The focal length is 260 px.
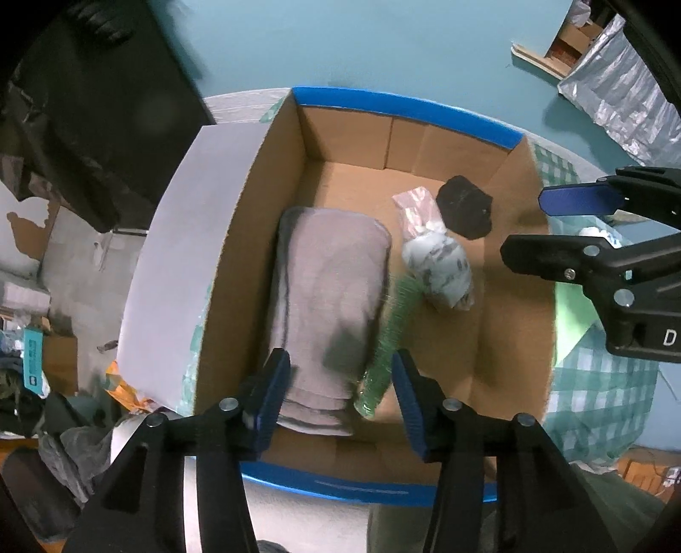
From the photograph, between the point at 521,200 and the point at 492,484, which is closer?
the point at 492,484

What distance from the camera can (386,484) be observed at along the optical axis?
5.33 inches

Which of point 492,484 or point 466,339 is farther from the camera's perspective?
point 466,339

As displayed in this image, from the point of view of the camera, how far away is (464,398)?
227 millimetres

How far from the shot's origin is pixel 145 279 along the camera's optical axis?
0.26 metres

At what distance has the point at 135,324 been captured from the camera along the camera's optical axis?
0.25 m

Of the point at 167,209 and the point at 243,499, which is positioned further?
the point at 167,209

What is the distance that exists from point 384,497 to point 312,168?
321 mm

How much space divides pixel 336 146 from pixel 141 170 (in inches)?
27.09

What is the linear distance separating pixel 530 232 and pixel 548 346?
9.5 cm

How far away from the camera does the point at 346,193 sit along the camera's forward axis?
279 mm

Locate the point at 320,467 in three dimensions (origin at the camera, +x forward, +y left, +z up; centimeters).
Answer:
(15.2, 1.3, -12.7)

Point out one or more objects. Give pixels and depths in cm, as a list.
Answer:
- grey folded towel [327,297]: 21.8 cm
- cardboard box [516,332]: 17.5 cm

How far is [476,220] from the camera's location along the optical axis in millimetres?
222

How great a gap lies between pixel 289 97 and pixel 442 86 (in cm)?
70.8

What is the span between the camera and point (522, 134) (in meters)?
0.17

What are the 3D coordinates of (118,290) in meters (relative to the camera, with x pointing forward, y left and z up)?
(1.023, 1.173, -0.023)

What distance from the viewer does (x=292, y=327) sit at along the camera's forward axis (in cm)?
21.2
